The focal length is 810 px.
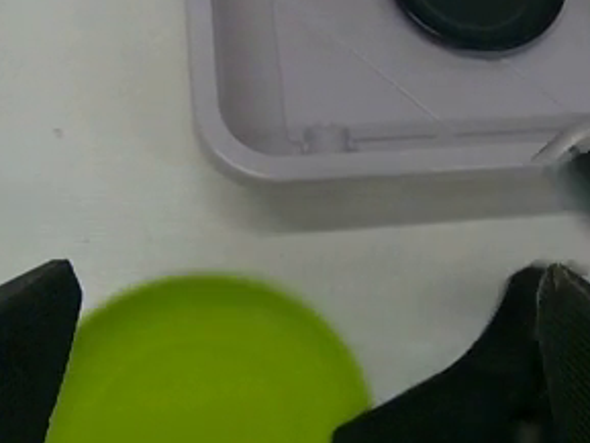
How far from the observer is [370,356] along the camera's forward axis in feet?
1.76

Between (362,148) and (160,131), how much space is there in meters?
0.14

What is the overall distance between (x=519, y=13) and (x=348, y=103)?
0.15 metres

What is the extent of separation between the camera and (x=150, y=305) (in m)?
0.47

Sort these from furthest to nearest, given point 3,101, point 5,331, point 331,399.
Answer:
point 3,101
point 331,399
point 5,331

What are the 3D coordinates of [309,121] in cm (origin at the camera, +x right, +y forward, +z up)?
(1.1, 58.0, 7.3)

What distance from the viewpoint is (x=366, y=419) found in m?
0.34

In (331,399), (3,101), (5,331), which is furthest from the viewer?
(3,101)

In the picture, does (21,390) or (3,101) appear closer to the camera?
(21,390)

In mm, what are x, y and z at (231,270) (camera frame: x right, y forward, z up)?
(-42, 546, -32)

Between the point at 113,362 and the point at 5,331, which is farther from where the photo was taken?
the point at 113,362

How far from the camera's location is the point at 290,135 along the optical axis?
57.5cm

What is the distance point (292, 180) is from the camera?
0.45m

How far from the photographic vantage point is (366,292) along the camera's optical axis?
550mm

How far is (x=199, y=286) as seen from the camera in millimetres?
467

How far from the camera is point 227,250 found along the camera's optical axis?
0.55 meters

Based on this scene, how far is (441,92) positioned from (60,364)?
49.6cm

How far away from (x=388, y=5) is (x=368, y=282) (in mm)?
220

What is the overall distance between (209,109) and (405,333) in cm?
20.5

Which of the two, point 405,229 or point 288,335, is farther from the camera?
point 405,229

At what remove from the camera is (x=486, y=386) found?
0.30 m

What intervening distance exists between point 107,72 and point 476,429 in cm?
38.7

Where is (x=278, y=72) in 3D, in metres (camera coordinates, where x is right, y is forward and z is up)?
(-0.011, 0.589, 0.110)
